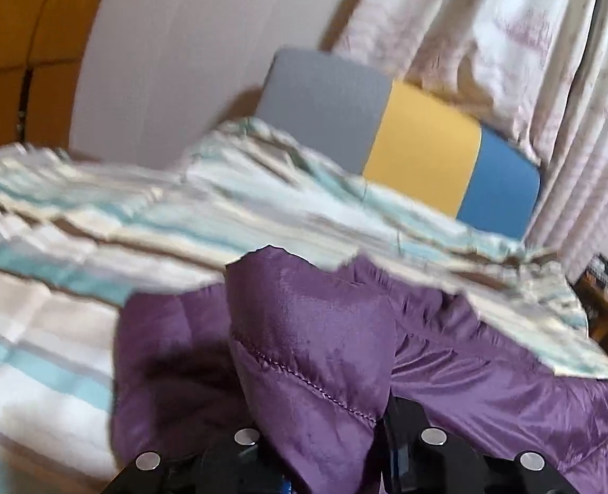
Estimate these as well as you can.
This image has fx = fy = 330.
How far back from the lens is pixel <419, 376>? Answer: 9.3 inches
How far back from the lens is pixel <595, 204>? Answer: 43.9 inches
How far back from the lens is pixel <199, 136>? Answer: 49.9 inches
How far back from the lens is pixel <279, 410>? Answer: 3.1 inches
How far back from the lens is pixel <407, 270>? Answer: 19.0 inches
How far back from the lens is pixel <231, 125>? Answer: 36.4 inches
